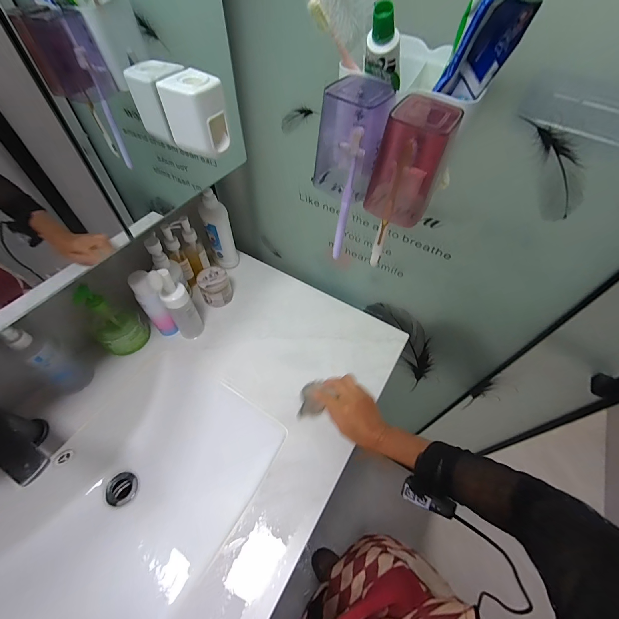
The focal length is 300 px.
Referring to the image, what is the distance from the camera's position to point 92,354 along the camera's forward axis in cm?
60.3

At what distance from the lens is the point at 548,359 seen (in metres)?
0.597

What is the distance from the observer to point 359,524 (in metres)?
1.163

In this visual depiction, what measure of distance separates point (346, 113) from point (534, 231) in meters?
0.315

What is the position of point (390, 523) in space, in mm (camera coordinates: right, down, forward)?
(305, 810, 1151)

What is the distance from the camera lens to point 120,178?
0.907 m

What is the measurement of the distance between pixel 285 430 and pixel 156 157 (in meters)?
0.686

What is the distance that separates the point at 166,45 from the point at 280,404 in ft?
2.120

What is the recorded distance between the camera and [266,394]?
22.64 inches

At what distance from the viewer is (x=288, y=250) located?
0.708m

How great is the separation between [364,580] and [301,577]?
745 mm

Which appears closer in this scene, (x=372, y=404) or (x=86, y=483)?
(x=372, y=404)

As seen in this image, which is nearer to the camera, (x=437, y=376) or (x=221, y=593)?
(x=221, y=593)

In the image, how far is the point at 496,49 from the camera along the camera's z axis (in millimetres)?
261

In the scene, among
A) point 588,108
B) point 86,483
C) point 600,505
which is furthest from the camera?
point 600,505

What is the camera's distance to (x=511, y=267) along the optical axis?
1.580 ft

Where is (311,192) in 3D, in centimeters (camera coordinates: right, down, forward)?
(0.4, -21.2, 55.3)

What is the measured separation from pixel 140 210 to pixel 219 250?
466mm

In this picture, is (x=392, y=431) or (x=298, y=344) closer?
(x=392, y=431)

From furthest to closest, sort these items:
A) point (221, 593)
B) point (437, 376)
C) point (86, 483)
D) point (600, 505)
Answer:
point (600, 505) > point (437, 376) > point (86, 483) > point (221, 593)

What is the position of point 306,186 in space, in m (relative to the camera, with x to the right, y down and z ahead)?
(-0.005, -0.222, 0.550)

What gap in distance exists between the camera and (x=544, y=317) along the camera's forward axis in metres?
0.496

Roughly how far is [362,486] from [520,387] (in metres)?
0.796
